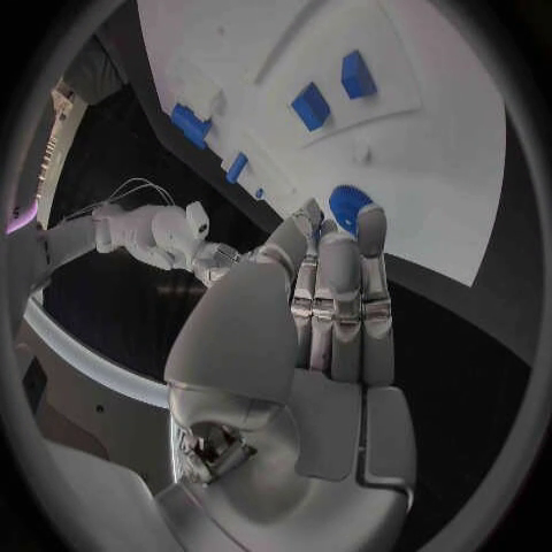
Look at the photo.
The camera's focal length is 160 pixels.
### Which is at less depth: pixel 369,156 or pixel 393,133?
Pixel 393,133

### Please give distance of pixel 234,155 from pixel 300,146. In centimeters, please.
14.0 centimeters

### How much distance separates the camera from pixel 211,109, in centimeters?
13.4 centimeters

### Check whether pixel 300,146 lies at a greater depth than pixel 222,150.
No

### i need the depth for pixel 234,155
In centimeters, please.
22.2 centimeters

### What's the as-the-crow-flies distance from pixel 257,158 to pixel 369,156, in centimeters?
14.5 centimeters

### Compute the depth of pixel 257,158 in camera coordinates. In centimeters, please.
18.7 centimeters

